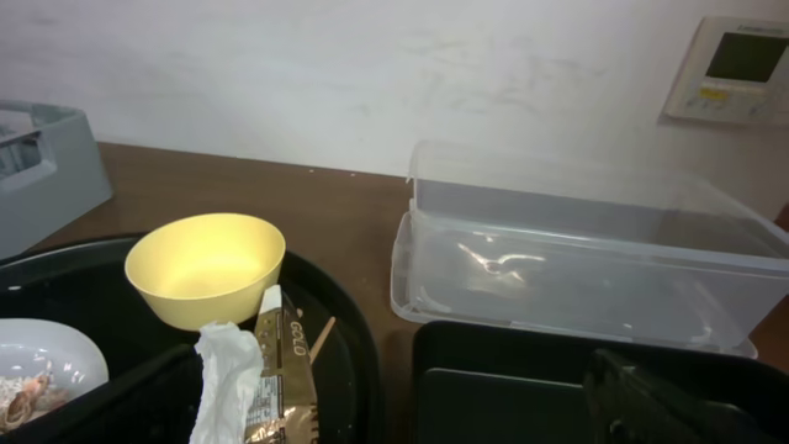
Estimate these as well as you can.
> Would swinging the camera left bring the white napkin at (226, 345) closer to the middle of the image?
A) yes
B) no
A
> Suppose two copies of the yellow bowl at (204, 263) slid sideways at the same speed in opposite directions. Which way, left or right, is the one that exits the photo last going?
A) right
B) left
A
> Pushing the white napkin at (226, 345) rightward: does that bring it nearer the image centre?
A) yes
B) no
A
